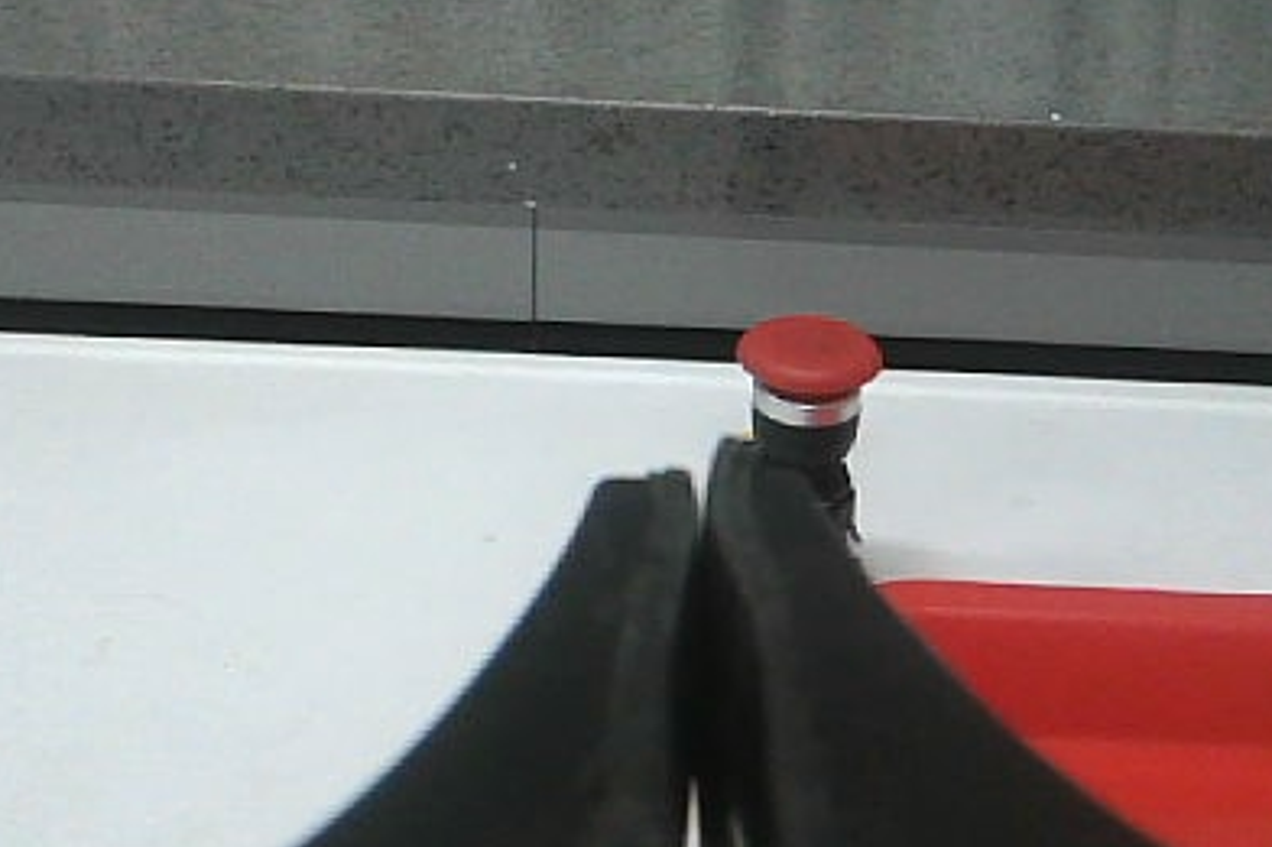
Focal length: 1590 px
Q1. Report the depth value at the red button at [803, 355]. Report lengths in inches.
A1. 16.3 inches

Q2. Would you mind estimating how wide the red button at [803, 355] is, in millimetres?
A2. 37 millimetres

